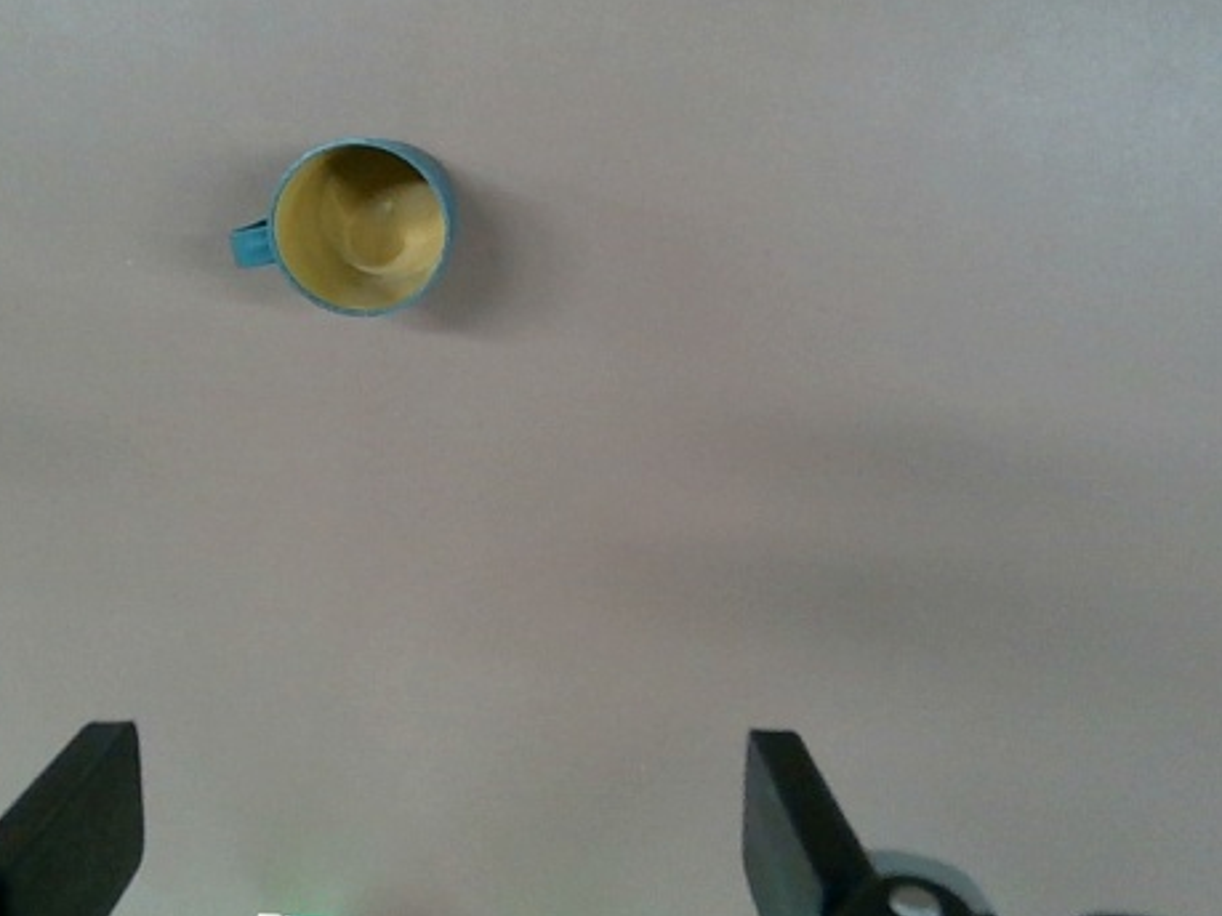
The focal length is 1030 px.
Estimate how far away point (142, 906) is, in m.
0.678
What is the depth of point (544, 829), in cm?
65.4
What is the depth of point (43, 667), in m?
0.636
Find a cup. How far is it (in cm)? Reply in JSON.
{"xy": [358, 227], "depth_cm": 56.5}
